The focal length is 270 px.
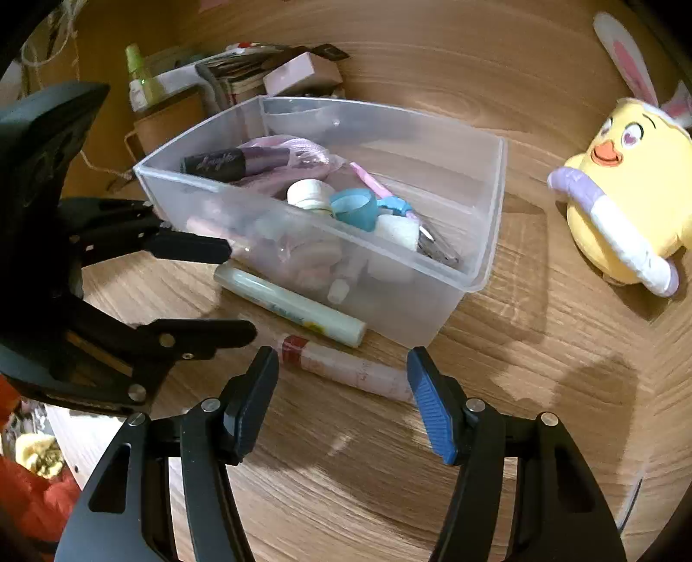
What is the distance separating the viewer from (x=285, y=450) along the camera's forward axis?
114 millimetres

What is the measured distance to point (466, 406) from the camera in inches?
2.83

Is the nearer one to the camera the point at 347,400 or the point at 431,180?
the point at 347,400

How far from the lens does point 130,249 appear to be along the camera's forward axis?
0.12m

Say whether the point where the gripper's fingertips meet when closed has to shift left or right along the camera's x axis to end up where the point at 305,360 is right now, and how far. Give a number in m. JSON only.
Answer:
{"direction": "left", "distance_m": 0.019}

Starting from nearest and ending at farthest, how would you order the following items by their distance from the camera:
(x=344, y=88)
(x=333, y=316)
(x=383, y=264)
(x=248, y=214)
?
(x=383, y=264)
(x=248, y=214)
(x=333, y=316)
(x=344, y=88)

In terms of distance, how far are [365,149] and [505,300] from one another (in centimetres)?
18.2

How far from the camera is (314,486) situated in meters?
0.10

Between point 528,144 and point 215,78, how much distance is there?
0.38 metres

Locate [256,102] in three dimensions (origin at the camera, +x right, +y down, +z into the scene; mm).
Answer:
(-95, -205, 235)

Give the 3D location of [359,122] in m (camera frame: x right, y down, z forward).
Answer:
(0.016, -0.149, 0.209)

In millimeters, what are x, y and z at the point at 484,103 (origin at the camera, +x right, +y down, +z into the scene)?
(165, -211, 221)

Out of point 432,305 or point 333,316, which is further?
point 333,316

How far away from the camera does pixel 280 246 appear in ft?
0.44

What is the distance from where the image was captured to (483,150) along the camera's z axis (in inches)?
6.69

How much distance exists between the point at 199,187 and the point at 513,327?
0.685ft

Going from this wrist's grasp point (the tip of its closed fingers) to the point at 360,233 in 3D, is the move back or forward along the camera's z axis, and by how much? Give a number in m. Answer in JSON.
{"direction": "back", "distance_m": 0.034}

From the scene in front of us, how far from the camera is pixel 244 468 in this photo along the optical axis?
107 mm

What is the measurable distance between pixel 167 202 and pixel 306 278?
13.8 centimetres

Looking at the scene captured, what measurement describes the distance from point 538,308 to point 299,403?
17.1 centimetres

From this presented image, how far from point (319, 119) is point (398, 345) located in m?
0.22

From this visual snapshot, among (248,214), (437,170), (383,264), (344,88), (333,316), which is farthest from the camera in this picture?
(344,88)

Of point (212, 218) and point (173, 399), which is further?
point (212, 218)

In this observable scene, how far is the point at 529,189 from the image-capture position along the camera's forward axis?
0.24m

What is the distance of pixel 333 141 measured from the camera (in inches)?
9.47

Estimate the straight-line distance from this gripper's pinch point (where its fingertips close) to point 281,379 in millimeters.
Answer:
38

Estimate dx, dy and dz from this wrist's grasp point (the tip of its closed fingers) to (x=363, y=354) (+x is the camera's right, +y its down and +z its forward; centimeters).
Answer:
(1.1, 0.1, 1.6)
